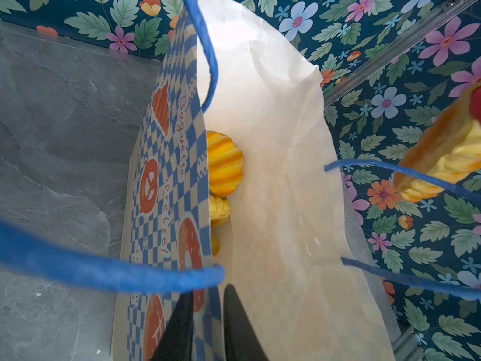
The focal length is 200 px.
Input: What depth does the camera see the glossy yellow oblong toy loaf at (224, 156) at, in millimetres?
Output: 287
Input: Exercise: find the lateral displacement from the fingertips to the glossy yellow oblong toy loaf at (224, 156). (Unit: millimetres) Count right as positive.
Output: +22
